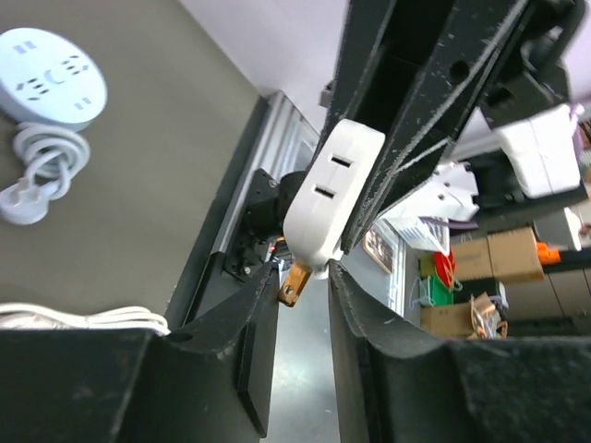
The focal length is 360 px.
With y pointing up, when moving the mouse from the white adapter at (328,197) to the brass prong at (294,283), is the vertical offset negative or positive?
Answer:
negative
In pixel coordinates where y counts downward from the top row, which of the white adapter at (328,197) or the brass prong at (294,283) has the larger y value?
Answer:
the brass prong
